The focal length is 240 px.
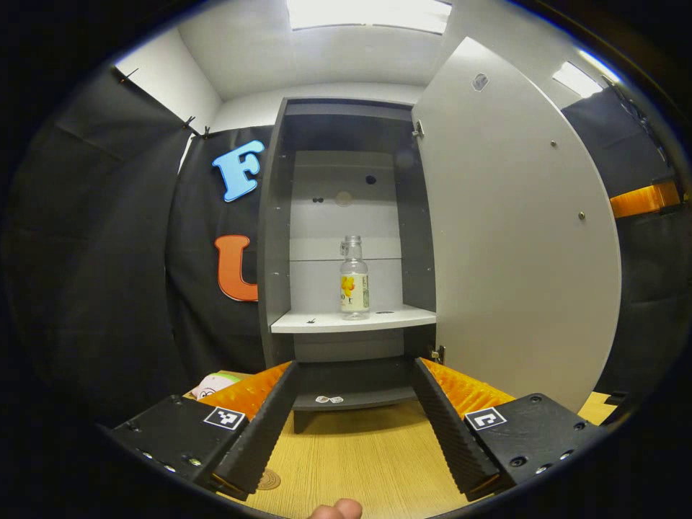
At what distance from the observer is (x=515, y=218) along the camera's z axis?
0.225m

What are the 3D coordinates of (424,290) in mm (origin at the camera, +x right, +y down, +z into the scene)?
(185, 85, 519)

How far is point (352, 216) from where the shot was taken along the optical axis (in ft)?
2.250

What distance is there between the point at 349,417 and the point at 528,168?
2.351 ft

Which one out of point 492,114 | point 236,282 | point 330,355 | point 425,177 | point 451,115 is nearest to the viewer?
point 492,114

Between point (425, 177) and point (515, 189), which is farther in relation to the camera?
point (425, 177)

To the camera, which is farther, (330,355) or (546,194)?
(330,355)

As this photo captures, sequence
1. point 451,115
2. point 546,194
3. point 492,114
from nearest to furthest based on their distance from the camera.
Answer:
point 546,194, point 492,114, point 451,115

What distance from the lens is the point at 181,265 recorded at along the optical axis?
799 mm

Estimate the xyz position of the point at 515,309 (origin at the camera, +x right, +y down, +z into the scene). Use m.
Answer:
(0.211, 0.072, 0.227)

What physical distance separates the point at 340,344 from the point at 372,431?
1.013 ft

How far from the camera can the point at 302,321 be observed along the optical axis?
452mm

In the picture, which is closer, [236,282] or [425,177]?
[425,177]

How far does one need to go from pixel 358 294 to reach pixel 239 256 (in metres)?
0.588

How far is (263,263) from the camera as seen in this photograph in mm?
392

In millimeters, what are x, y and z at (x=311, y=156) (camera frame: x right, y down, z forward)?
(-119, -387, 693)

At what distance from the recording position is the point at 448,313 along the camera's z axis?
15.28 inches

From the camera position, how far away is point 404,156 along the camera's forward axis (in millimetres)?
594

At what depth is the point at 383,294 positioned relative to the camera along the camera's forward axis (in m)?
0.676

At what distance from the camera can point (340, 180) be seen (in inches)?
27.31

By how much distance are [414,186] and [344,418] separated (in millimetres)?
727

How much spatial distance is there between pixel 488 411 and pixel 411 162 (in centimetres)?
60.6

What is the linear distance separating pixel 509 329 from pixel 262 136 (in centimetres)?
124.3
